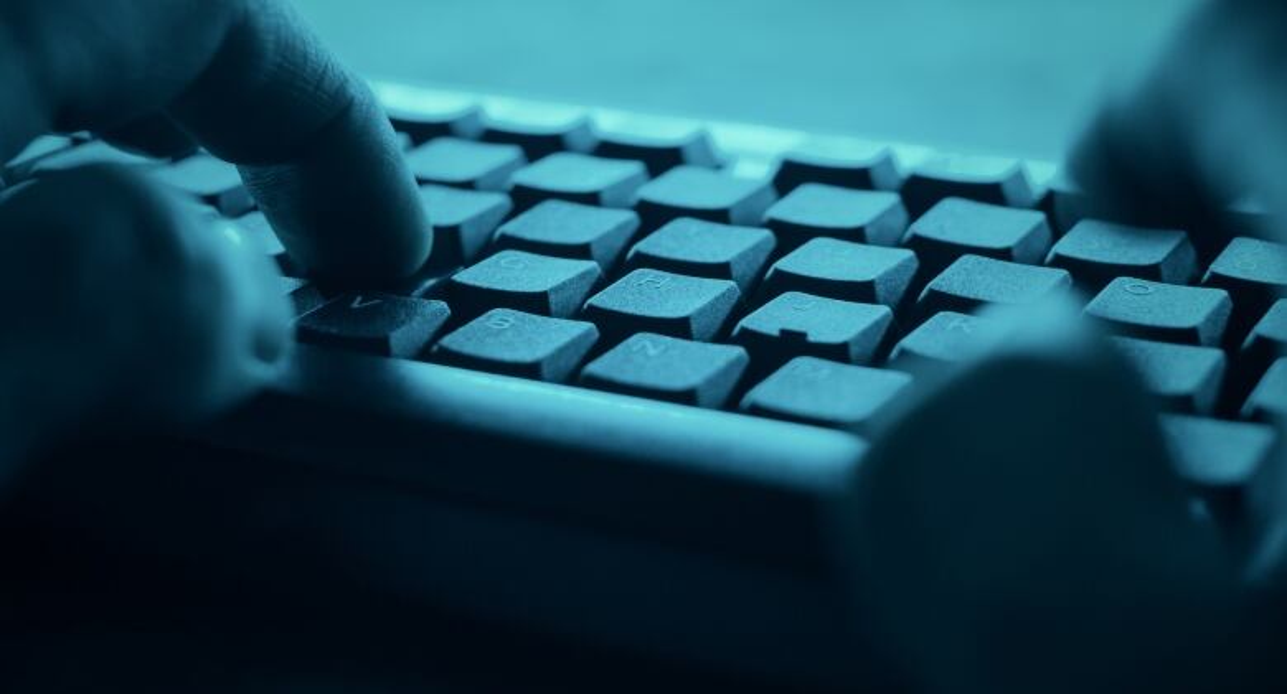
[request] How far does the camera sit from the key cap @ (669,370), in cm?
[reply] About 23.9 centimeters from the camera.
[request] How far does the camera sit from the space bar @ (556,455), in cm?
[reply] About 22.3 centimeters from the camera.
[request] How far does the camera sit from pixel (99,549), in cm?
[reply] About 24.7 centimeters from the camera.
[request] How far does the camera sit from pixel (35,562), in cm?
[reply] About 24.7 centimeters from the camera.
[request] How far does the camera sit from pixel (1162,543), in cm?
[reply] About 19.5 centimeters from the camera.
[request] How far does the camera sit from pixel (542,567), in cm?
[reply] About 22.1 centimeters from the camera.
